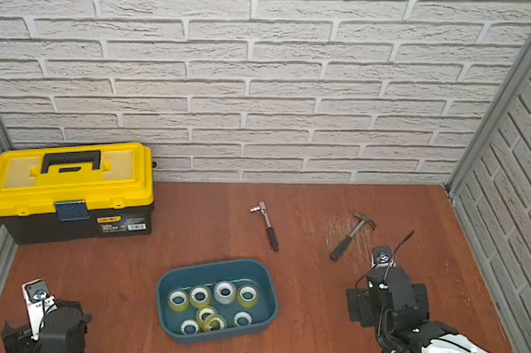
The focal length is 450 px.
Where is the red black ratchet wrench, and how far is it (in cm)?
(273, 237), 111.0 cm
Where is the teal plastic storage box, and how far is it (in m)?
(201, 302), 0.978 m
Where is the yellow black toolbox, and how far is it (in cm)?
(43, 193), 98.8 cm
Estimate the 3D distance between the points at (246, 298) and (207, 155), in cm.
41.3
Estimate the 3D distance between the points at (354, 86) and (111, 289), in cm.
72.4
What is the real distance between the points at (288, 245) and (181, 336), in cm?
35.8
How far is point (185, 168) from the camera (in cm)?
122.9
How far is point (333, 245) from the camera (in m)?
1.112
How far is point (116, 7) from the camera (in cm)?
90.7
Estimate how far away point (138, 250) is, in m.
1.095
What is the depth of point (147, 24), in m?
0.930
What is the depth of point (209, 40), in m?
0.961
